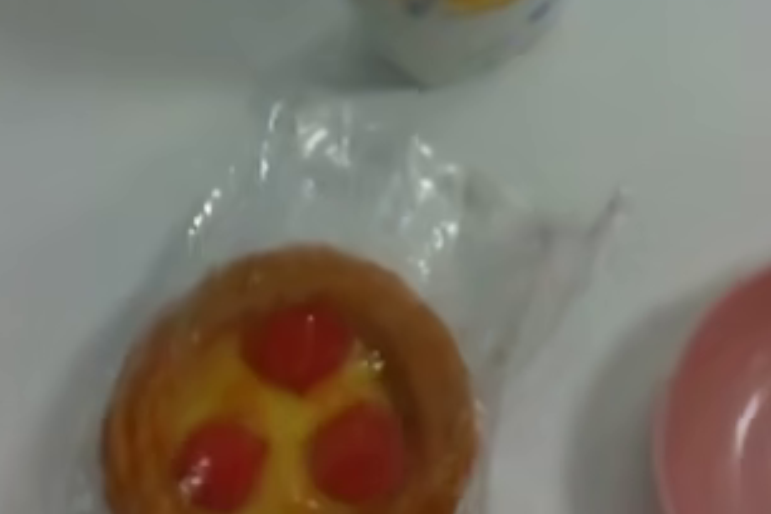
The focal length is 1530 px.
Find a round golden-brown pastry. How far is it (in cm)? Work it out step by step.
Position in the image: (293, 424)
Endpoints: (122, 377), (459, 497)
Size in pixels = sqrt((459 - 122)^2 + (497 - 377)^2) = 358 px
Physical size ≈ 6.7 cm
Depth = focal length * physical size / size in pixels = 1530 * 6.7 / 358 = 28.6 cm
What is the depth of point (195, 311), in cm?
29.1
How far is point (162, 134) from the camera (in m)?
0.34
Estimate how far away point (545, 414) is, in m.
0.31
